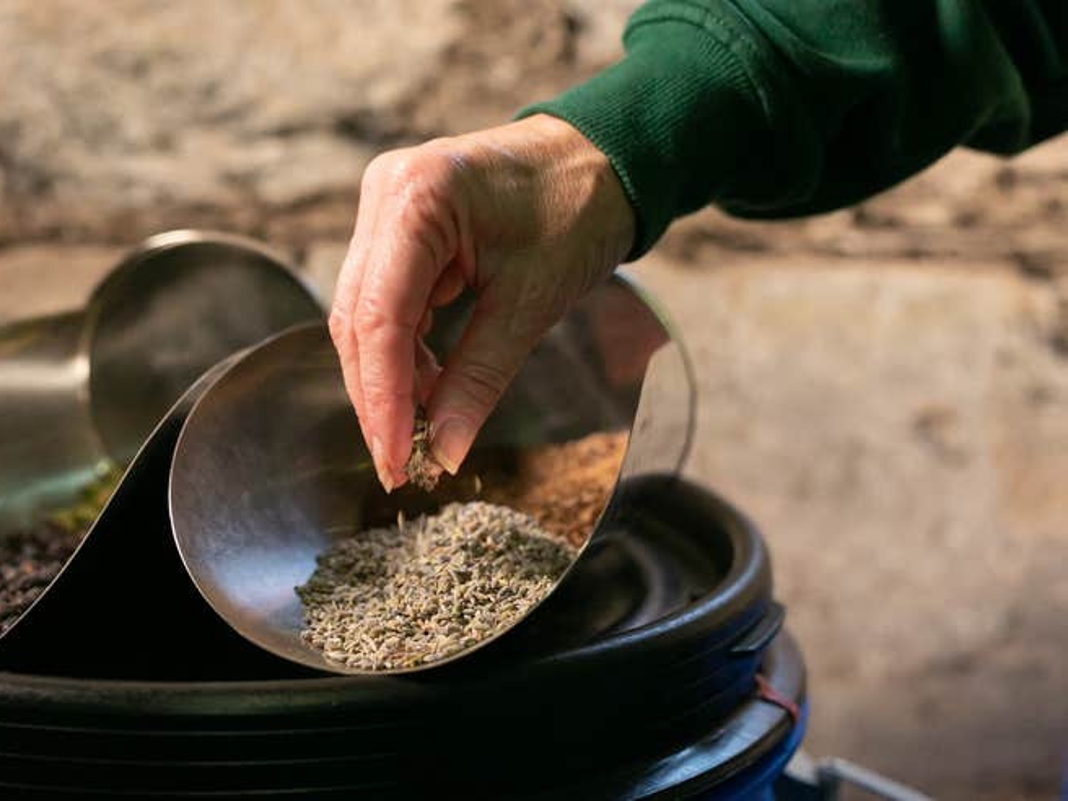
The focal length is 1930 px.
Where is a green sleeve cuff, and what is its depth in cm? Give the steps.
Pixel: (668, 119)
Opposite edges: (645, 253), (684, 8)
Size in pixels = sqrt((684 - 645)^2 + (253 - 8)^2) = 248 px
Physical size ≈ 8.4 cm
Distance from the camera = focal length * physical size / size in pixels = 1930 * 8.4 / 248 = 65.4 cm
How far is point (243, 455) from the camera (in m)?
0.652
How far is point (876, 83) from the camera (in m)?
0.678
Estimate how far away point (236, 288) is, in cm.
80.0
